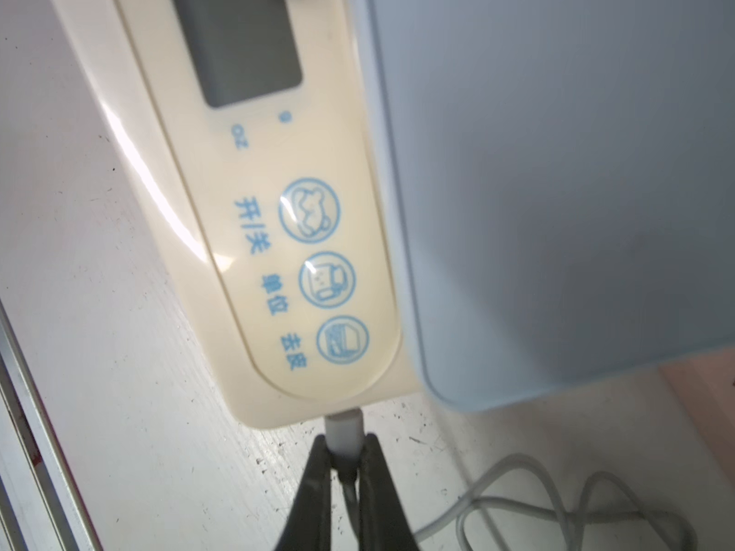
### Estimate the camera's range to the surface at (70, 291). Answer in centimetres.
20.8

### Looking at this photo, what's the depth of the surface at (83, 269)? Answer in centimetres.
21.0

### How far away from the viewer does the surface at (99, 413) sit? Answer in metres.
0.199

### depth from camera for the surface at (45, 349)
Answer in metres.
0.203

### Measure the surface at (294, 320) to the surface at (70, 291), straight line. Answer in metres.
0.242

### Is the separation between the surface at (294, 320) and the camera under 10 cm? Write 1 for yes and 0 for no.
1

